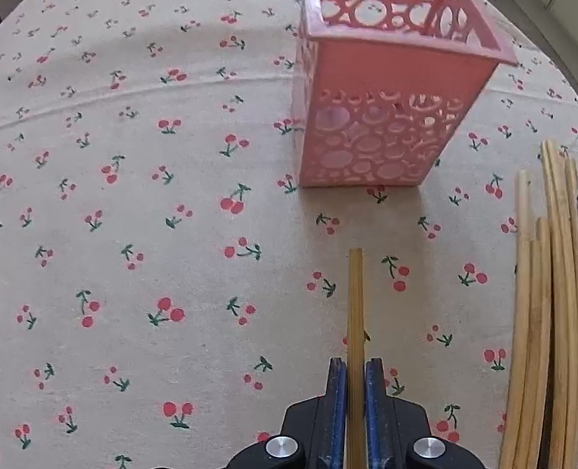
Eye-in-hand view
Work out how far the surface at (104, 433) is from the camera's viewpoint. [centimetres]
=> Somewhere near 14.4 cm.
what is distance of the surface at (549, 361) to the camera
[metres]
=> That's 0.167 m.
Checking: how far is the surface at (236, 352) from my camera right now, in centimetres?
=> It's 16.5 cm away.
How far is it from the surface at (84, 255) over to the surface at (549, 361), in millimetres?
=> They're about 248 mm apart.
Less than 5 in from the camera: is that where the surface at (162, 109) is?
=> Nope.
